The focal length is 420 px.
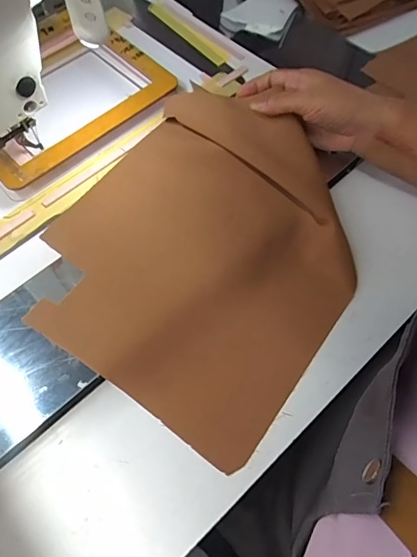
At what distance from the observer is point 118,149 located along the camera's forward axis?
477 mm

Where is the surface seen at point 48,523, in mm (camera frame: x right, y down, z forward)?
(-129, 197, 336)

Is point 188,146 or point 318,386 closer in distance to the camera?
point 318,386

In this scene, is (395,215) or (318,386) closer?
(318,386)

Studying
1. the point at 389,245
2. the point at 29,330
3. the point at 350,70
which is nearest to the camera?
the point at 29,330

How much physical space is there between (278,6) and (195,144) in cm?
34.1

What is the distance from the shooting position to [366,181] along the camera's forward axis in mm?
476

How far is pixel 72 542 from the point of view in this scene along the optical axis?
0.33m

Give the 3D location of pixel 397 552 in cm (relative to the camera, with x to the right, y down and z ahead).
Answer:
(9.0, 13.1, 20.6)

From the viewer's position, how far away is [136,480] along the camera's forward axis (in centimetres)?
35.0

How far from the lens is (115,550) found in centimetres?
32.7

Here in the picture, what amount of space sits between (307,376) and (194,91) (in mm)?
339

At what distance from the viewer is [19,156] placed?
0.45 m

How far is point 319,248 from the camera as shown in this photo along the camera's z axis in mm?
423

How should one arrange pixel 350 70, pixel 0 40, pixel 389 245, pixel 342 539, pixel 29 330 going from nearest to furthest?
pixel 342 539 < pixel 0 40 < pixel 29 330 < pixel 389 245 < pixel 350 70

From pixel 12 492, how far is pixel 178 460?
0.455 feet

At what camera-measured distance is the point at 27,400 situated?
1.182 ft

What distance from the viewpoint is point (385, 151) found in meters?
0.42

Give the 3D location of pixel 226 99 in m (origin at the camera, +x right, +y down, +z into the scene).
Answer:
(0.020, -0.201, 0.470)

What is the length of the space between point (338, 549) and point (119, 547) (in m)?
0.18

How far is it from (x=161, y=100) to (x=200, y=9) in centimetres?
40.4

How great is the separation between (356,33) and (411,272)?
15.35 inches

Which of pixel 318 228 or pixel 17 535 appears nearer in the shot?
pixel 17 535
